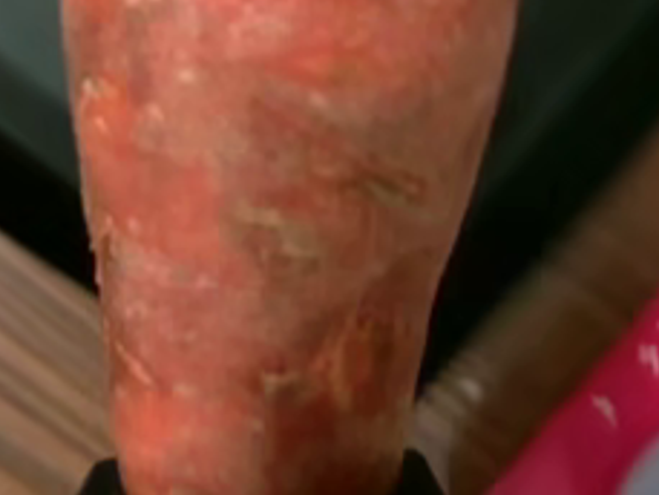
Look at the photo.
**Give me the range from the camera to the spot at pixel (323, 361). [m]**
~0.070 meters

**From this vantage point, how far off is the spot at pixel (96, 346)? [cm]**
~28.9 centimeters

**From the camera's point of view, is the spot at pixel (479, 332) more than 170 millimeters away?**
Yes

